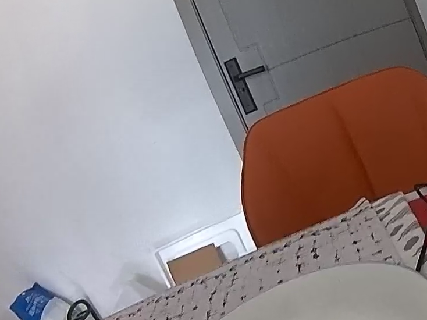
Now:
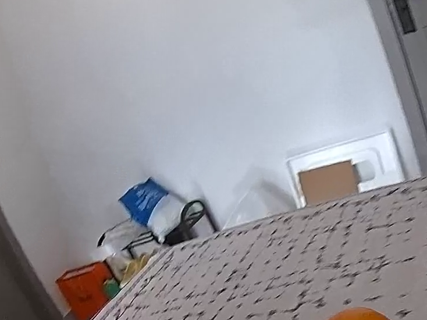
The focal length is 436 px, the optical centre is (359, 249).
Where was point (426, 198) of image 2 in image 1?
[214, 285]
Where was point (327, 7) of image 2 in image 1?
[173, 98]
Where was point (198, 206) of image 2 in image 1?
[82, 306]
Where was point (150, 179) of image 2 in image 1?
[36, 284]
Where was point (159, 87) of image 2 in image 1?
[32, 192]
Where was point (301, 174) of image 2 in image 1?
[170, 263]
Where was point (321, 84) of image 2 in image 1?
[177, 173]
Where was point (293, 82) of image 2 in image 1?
[151, 175]
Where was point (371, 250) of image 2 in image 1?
out of view
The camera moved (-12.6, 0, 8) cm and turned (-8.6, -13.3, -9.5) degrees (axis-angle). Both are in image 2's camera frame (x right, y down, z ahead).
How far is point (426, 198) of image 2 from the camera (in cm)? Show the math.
Match in image 1: (214, 285)
Lens distortion: too large to triangulate
Estimated depth ≈ 46.4 cm
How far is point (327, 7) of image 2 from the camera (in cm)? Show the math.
Match in image 1: (173, 98)
Lens distortion: too large to triangulate
Estimated depth ≈ 148.3 cm
